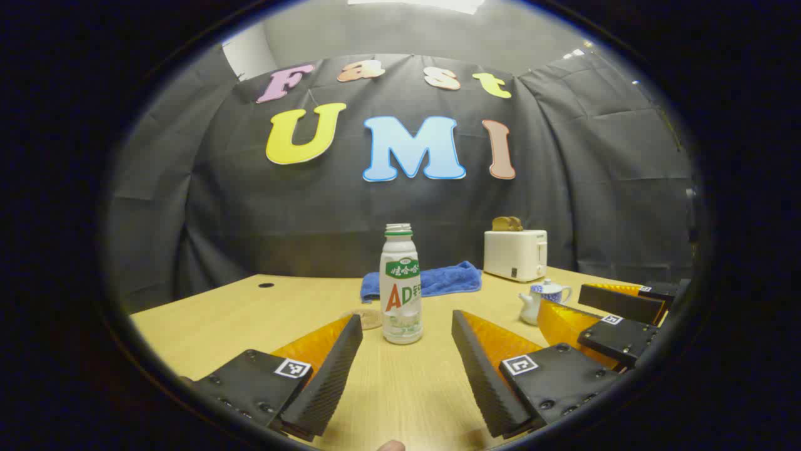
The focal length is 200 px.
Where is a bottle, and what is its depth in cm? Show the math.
Pixel: (398, 268)
Edge pixels: (379, 284), (421, 282)
Size in the image = √((421 − 379)² + (284 − 282)²) = 42 px
True size ≈ 5.9 cm
Distance = focal length × true size ÷ size in the image = 200 × 5.9 ÷ 42 = 28.1 cm
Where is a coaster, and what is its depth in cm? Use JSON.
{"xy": [371, 315], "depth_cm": 38.2}
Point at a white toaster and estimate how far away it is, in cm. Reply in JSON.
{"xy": [515, 249], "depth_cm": 52.3}
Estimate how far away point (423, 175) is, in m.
0.694
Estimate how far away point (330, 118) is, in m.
0.659
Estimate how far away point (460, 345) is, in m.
0.111
